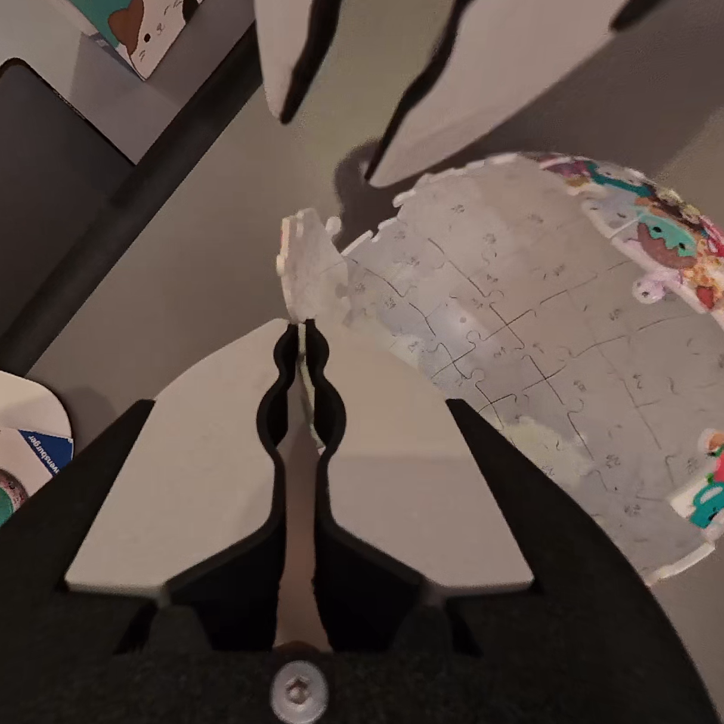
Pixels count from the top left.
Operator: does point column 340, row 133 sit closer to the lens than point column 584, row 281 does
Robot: No.
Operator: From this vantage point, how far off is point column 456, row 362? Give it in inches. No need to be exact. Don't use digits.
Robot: Five inches.
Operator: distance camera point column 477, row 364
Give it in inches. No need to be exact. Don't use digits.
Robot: Five inches.
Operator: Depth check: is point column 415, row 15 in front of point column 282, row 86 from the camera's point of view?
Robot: No.
